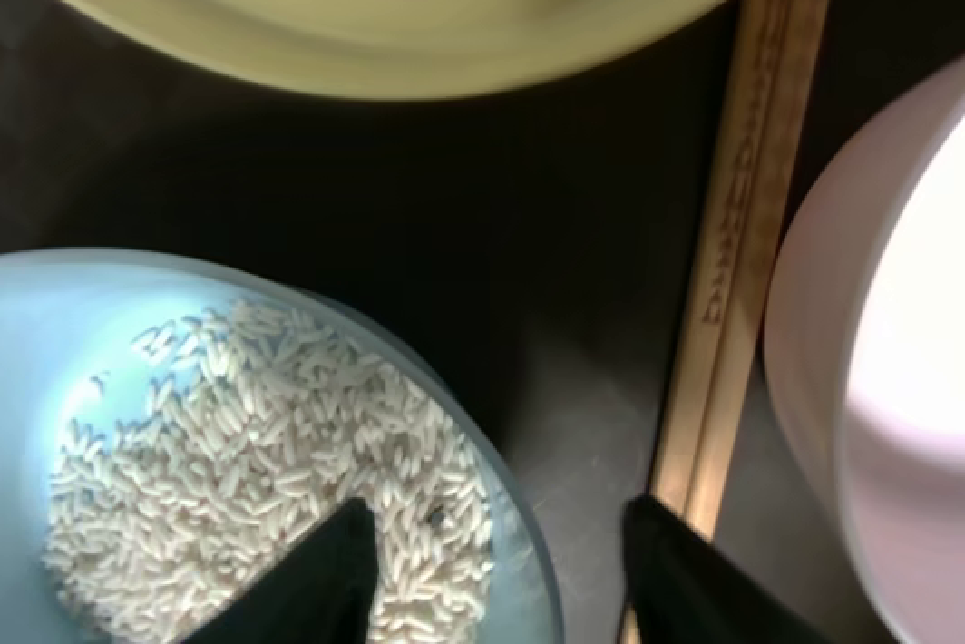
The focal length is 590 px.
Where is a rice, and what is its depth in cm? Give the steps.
Location: (285, 427)
Endpoints: (53, 473), (477, 470)
Span in pixels = √((477 − 53)² + (473 − 470)²) = 424 px
Actual span ≈ 8.4 cm
Depth = focal length × actual span ÷ span in pixels = 590 × 8.4 ÷ 424 = 11.7 cm
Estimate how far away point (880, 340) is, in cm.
12.1
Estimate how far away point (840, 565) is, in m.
0.14
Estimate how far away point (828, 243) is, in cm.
9.7
